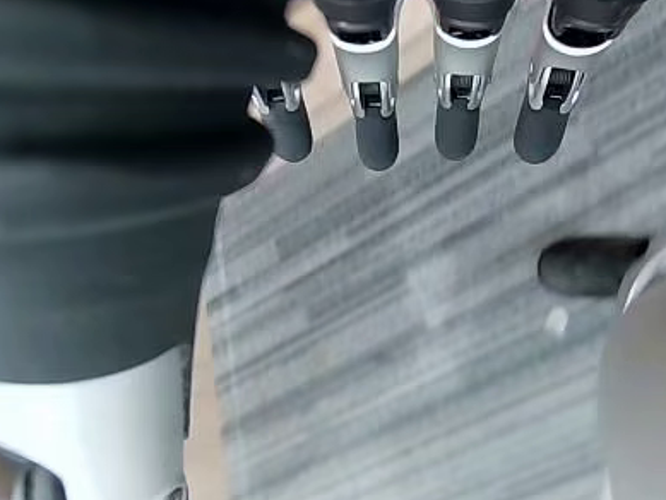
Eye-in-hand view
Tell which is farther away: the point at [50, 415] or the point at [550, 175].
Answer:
The point at [550, 175]
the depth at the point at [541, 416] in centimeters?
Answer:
57 cm
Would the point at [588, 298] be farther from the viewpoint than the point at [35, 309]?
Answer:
Yes
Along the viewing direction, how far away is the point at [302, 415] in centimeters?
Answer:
68 cm
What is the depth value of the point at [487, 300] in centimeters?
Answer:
60 cm
